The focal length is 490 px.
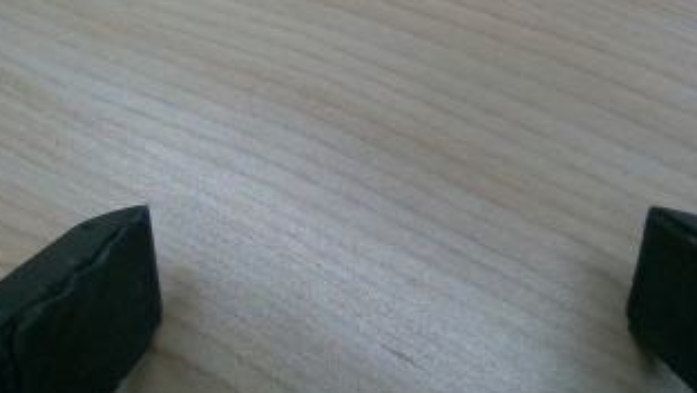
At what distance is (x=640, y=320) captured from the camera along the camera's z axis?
0.305 ft

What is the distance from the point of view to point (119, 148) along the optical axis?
116 mm

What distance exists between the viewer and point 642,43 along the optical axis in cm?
12.8

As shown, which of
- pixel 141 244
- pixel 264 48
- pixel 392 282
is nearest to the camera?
pixel 141 244

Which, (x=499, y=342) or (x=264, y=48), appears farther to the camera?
(x=264, y=48)

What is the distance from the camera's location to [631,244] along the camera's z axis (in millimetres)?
103

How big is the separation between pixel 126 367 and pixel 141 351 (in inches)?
0.57

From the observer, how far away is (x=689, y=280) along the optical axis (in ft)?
0.233

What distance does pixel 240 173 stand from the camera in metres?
0.113

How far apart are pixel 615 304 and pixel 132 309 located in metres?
0.091

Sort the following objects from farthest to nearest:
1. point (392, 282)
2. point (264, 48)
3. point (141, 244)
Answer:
point (264, 48) → point (392, 282) → point (141, 244)

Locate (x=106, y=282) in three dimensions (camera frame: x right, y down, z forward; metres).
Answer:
(-0.035, 0.012, 0.070)

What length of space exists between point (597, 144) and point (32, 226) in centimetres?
13.1

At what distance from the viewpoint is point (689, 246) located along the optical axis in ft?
0.231

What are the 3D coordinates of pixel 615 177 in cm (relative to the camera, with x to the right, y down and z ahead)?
(6.1, -0.4, 11.0)

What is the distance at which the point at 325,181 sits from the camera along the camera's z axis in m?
0.111

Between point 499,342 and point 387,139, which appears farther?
point 387,139

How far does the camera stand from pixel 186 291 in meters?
0.101

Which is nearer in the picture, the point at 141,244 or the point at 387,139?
the point at 141,244

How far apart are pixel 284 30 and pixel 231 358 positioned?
0.280ft

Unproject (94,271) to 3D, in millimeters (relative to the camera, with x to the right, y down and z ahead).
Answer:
(-35, 10, 68)

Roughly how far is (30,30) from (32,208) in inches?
2.21

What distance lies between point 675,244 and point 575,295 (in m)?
0.030
